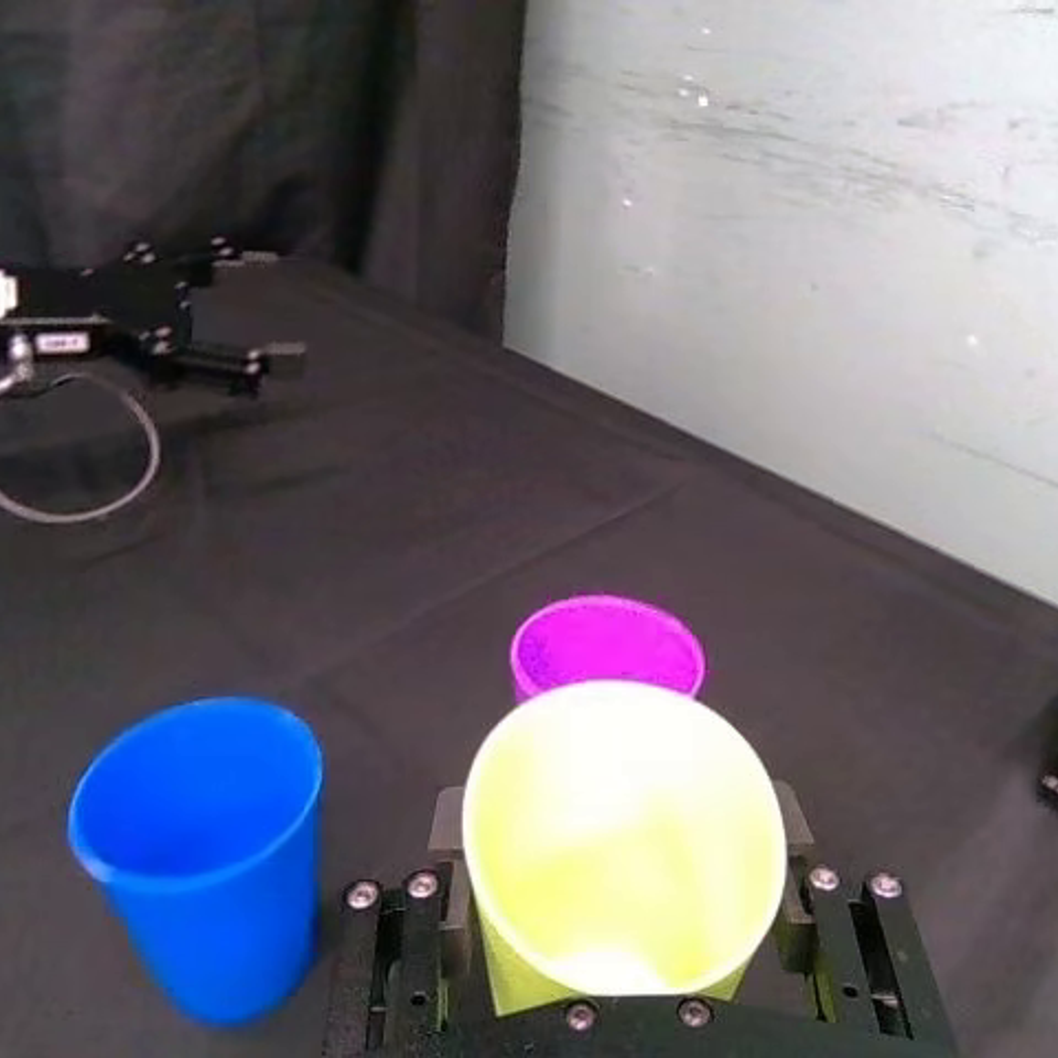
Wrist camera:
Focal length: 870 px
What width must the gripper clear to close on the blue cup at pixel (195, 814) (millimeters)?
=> 61 millimeters
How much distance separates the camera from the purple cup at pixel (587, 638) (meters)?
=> 0.321 meters
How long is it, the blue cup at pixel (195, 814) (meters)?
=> 0.091 meters
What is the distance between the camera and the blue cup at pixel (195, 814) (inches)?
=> 10.7 inches
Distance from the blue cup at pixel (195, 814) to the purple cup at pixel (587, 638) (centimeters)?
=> 14.3 centimeters
